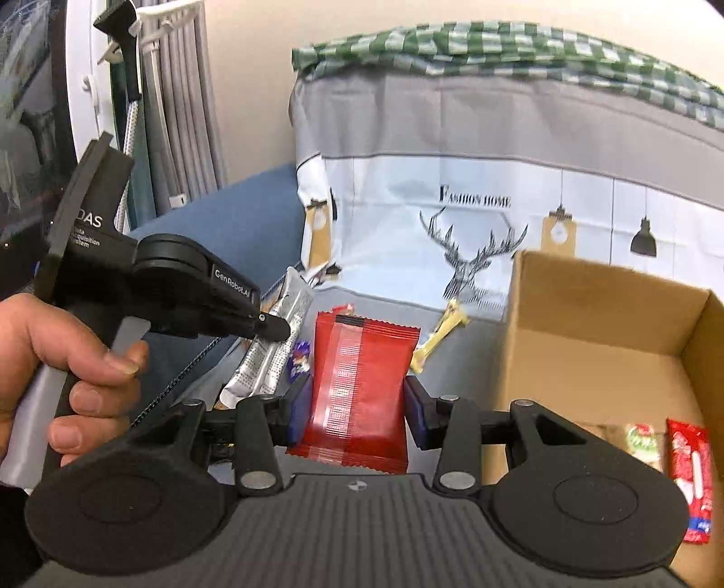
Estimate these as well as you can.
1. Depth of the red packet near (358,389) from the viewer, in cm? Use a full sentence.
The estimated depth of the red packet near (358,389) from the camera is 13.6 centimetres.
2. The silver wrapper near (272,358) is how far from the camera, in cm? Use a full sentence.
Along the camera's viewing axis, the silver wrapper near (272,358) is 25.7 centimetres out.
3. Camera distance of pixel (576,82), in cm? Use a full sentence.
From the viewpoint of this photo, pixel (576,82) is 39.6 centimetres away.
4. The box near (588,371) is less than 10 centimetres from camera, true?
no
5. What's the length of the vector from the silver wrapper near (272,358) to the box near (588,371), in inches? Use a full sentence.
Between the silver wrapper near (272,358) and the box near (588,371), the distance is 13.1 inches.
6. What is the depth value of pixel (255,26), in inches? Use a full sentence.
Pixel (255,26) is at a depth of 26.4 inches.
